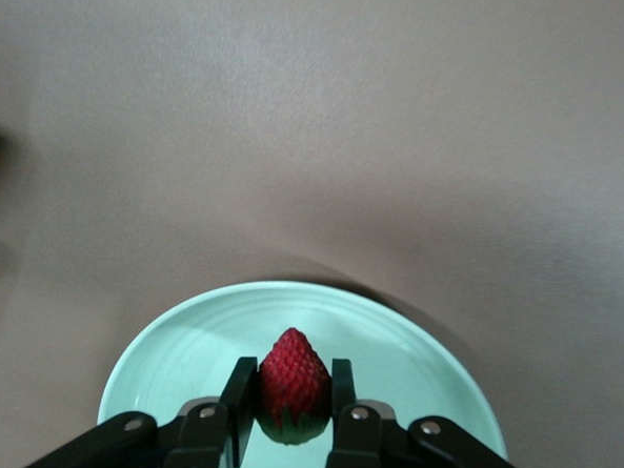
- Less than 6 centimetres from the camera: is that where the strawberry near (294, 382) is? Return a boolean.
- false
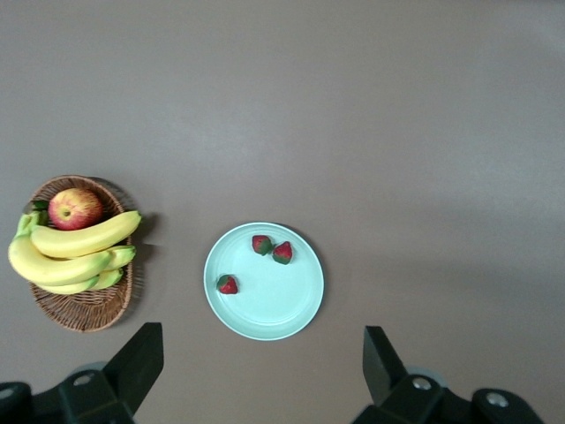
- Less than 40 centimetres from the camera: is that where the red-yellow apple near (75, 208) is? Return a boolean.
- false
